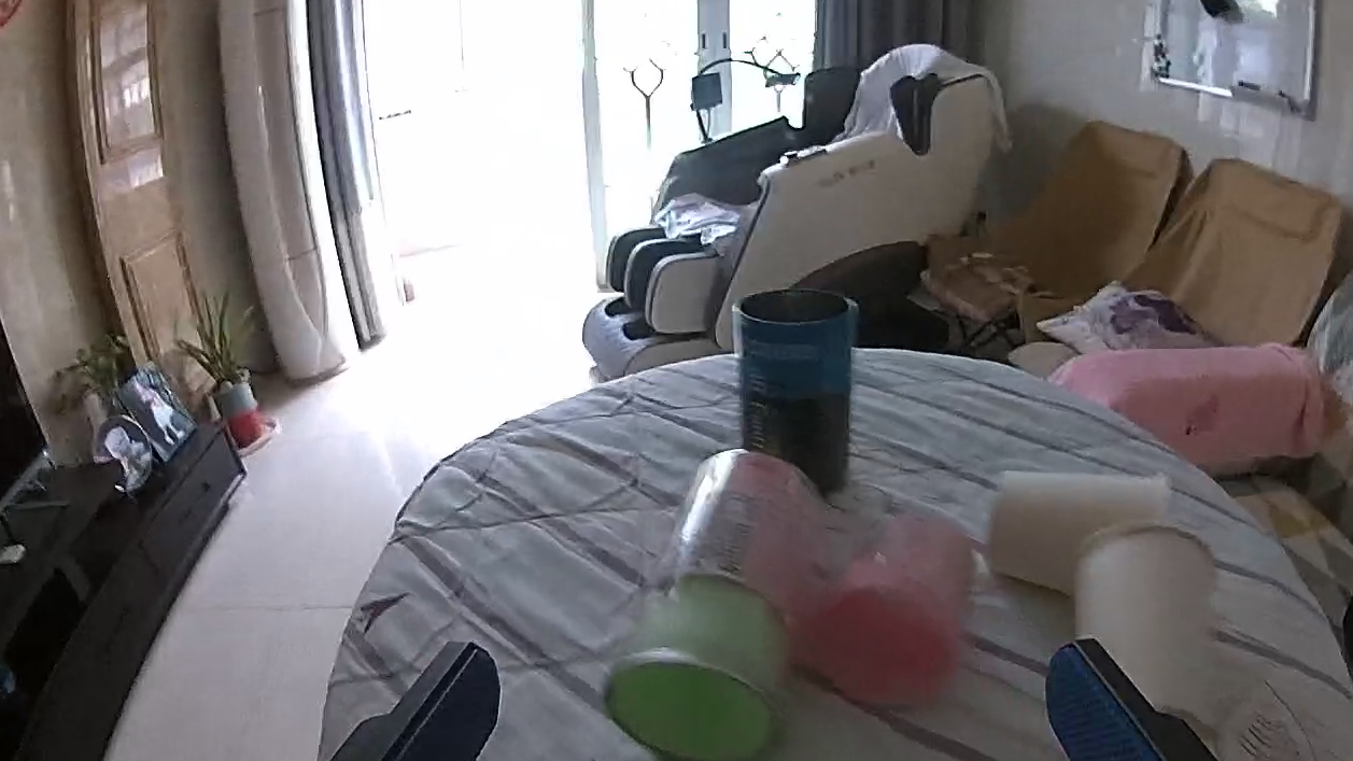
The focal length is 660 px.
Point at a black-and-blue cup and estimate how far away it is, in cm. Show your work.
Position in the image: (791, 336)
Opposite edges: (740, 388), (850, 393)
Span in pixels = √((850 − 740)² + (393 − 388)²) = 110 px
Actual span ≈ 5.8 cm
Depth = focal length × actual span / span in pixels = 660 × 5.8 / 110 = 34.8 cm
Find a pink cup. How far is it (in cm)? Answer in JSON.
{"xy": [887, 632], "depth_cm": 24.6}
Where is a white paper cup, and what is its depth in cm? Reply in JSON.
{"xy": [1042, 516], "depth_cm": 29.5}
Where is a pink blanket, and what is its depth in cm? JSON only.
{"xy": [1222, 409], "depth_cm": 88.2}
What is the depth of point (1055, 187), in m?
1.858
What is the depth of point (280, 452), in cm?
167.7
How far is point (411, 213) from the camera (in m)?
2.872
